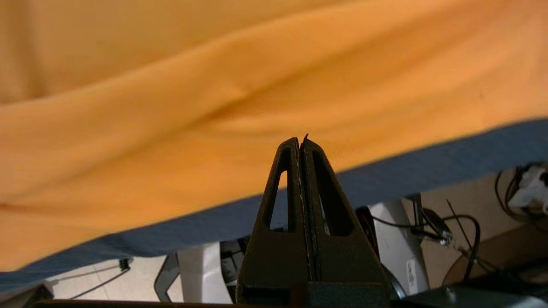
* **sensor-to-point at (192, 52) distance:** 12.0 centimeters
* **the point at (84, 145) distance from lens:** 12.3 centimeters
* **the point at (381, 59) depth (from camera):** 14.5 centimeters
